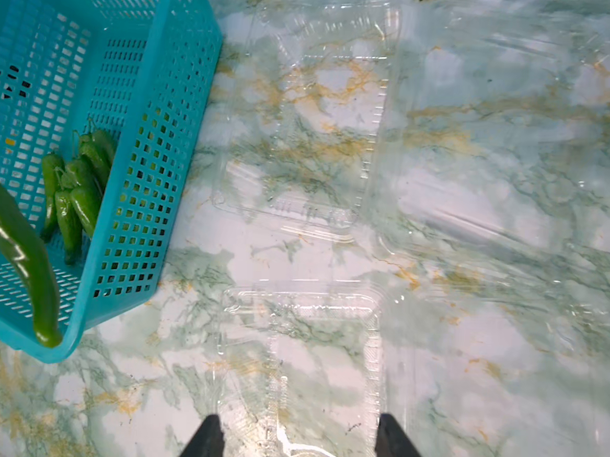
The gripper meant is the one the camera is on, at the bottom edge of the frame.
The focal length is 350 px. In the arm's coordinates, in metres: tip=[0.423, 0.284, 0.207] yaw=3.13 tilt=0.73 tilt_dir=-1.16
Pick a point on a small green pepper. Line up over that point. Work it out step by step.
Small green pepper: pixel (69, 223)
Where the gripper would land: (373, 355)
Error right in the image ≈ -0.321 m
Error up in the image ≈ 0.116 m
Image right, in the arm's axes = (cos(yaw), sin(yaw)) = (cos(3.13), sin(3.13)) = (-1.000, 0.012)
Image up, in the arm's axes = (-sin(yaw), cos(yaw)) = (-0.012, -1.000)
Move = error right * image right + error up * image up = -0.321 * (-1.000, 0.012) + 0.116 * (-0.012, -1.000) = (0.320, -0.120) m
New position = tip + move = (0.423, 0.284) + (0.320, -0.120) = (0.743, 0.164) m
Length of the move = sqrt(0.320^2 + (-0.120)^2) = 0.342 m
Already lined up (within 0.02 m)? 0.342 >= 0.02, so no
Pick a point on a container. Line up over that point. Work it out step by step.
Container: pixel (317, 70)
Where the gripper would land: (373, 355)
Error right in the image ≈ -0.043 m
Error up in the image ≈ 0.237 m
Image right, in the arm's axes = (cos(yaw), sin(yaw)) = (cos(3.13), sin(3.13)) = (-1.000, 0.012)
Image up, in the arm's axes = (-sin(yaw), cos(yaw)) = (-0.012, -1.000)
Move = error right * image right + error up * image up = -0.043 * (-1.000, 0.012) + 0.237 * (-0.012, -1.000) = (0.040, -0.238) m
New position = tip + move = (0.423, 0.284) + (0.040, -0.238) = (0.463, 0.046) m
Length of the move = sqrt(0.040^2 + (-0.238)^2) = 0.241 m
Already lined up (within 0.02 m)? 0.241 >= 0.02, so no
